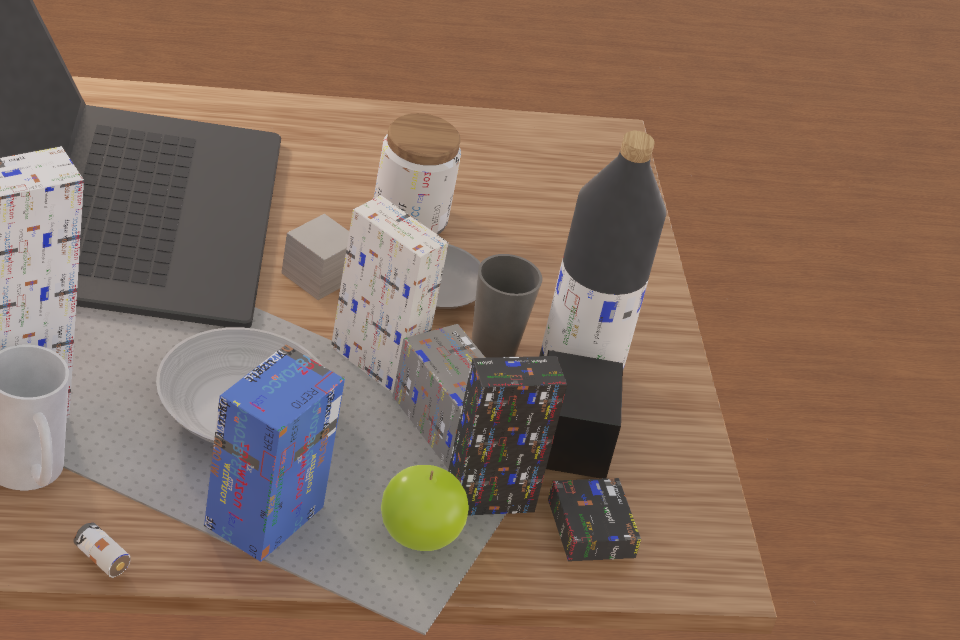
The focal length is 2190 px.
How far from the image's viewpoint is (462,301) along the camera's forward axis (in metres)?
2.340

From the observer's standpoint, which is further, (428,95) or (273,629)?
(428,95)

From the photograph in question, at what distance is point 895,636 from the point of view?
3251mm

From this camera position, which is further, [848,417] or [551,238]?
[848,417]

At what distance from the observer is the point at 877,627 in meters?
3.259

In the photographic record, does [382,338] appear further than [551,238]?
No

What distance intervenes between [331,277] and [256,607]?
1.455ft

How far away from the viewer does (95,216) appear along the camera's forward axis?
2.334 m

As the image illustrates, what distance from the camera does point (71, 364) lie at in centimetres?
207.0

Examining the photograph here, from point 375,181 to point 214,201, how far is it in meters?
0.200

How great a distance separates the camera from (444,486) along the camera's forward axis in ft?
6.636

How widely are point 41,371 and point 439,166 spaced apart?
0.532m

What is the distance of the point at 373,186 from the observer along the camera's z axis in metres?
2.481

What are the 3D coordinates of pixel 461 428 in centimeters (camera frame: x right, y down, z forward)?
(-1.7, 10.2, 206.3)

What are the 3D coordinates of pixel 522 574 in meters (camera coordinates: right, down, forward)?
(0.040, 0.239, 2.059)

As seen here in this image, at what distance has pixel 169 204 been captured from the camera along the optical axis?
93.33 inches

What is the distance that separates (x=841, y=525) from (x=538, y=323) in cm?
122.3
